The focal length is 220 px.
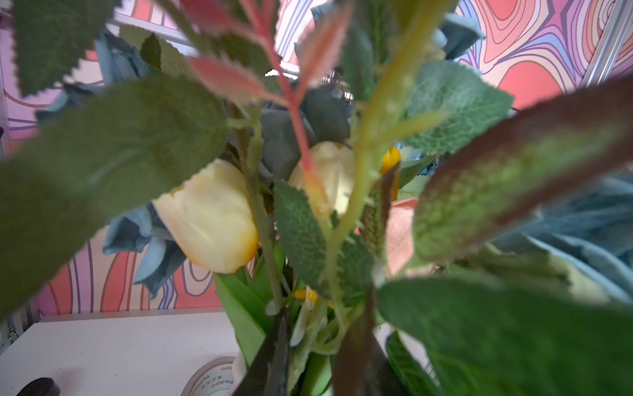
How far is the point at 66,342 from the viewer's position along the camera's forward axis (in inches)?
13.74

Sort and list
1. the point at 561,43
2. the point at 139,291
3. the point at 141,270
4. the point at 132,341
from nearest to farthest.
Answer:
the point at 141,270, the point at 132,341, the point at 139,291, the point at 561,43

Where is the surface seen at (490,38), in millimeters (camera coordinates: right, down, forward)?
(403, -341, 516)

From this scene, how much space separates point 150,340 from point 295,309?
428 mm

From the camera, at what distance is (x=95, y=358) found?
1.098ft

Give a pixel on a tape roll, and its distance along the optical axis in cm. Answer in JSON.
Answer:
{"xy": [212, 377], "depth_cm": 30.7}

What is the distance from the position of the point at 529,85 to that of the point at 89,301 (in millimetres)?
1086

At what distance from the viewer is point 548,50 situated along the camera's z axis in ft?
1.83

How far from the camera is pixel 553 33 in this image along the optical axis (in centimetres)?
55.0

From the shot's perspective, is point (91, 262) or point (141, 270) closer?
point (141, 270)

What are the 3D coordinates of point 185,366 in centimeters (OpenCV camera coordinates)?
(-20.7, 25.2, 34.6)

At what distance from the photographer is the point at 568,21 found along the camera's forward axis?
55.0 centimetres

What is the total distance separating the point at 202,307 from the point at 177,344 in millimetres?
88

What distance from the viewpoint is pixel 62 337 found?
1.164ft

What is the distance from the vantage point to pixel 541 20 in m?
0.53

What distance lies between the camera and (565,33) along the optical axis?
0.56 metres

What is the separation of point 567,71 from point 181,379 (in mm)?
1068

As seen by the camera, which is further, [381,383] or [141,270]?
[141,270]
